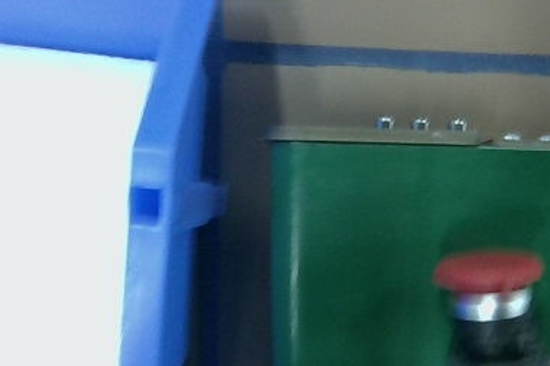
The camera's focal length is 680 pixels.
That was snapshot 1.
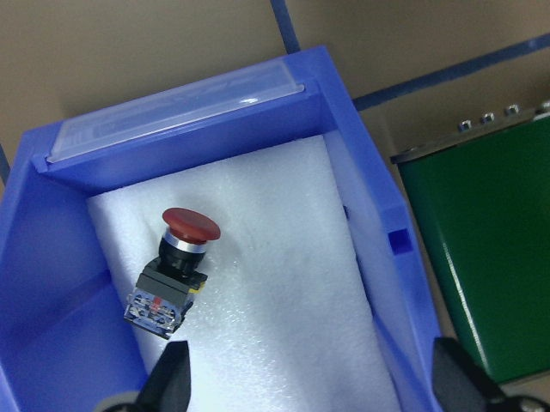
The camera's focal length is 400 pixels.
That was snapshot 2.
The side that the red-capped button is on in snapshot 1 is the right.
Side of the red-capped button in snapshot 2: left.
